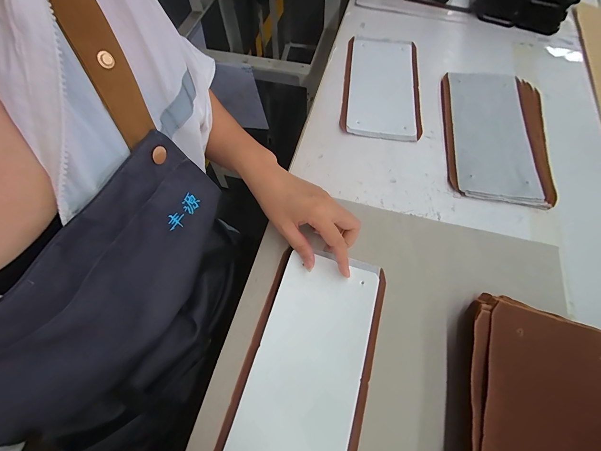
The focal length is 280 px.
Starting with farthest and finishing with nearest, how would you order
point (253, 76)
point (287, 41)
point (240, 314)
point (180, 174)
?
point (287, 41) > point (253, 76) > point (240, 314) > point (180, 174)

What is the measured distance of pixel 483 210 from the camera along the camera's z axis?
387mm

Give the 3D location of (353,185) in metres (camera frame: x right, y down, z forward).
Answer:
(0.076, -0.057, 0.408)

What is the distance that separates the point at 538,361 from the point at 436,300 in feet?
0.34

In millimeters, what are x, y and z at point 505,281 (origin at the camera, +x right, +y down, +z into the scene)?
(241, 65, 336)

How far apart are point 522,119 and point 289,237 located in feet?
1.38

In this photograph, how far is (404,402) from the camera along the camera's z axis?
0.975 ft

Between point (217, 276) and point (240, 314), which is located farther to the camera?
point (217, 276)

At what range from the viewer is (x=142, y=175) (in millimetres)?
226

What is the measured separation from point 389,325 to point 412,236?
118mm

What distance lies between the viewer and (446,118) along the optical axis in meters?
0.46

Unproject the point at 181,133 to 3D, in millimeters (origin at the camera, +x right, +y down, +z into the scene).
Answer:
(-117, -90, 279)

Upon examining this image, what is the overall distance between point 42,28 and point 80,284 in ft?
0.50

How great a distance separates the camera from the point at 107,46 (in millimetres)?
196

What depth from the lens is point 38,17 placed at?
14.9 cm

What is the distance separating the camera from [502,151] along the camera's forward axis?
41.8 centimetres

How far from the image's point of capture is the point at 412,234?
14.77 inches

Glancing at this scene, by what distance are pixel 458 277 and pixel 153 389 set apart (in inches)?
15.07

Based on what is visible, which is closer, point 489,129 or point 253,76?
point 489,129

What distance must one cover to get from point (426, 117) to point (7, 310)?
52.7 centimetres

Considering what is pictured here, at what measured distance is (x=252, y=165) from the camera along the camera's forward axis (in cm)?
33.6

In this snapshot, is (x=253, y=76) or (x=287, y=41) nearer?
(x=253, y=76)

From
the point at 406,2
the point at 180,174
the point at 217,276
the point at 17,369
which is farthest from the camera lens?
the point at 406,2
